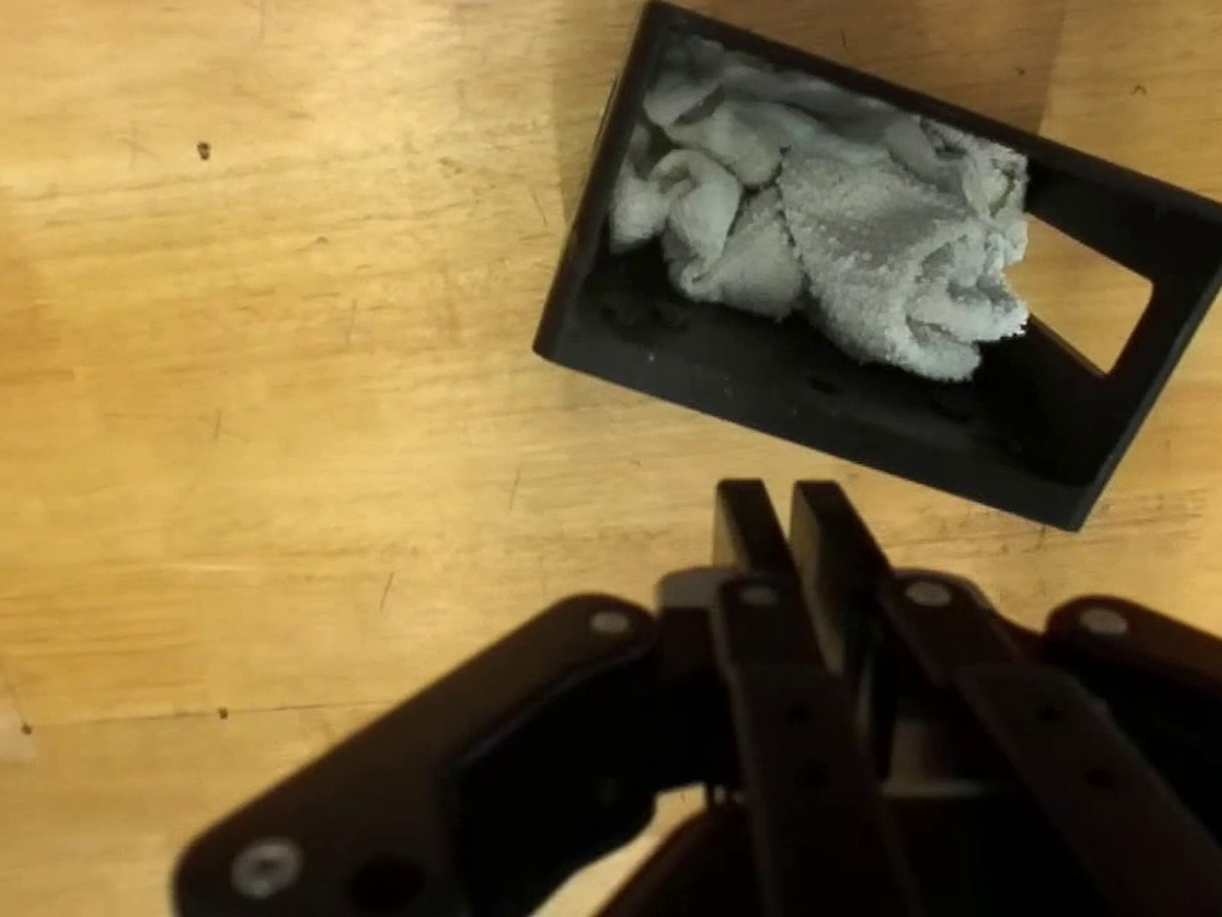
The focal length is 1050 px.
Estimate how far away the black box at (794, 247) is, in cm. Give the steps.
Actual size ≈ 13.6 cm
Endpoints: (589, 174), (1165, 381)
Size in the image = √((1165 − 589)² + (381 − 174)²) = 612 px
Depth = focal length × actual size ÷ size in the image = 1050 × 13.6 ÷ 612 = 23.3 cm
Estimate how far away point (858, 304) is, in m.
0.261
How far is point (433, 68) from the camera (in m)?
0.340
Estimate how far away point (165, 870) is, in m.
0.475
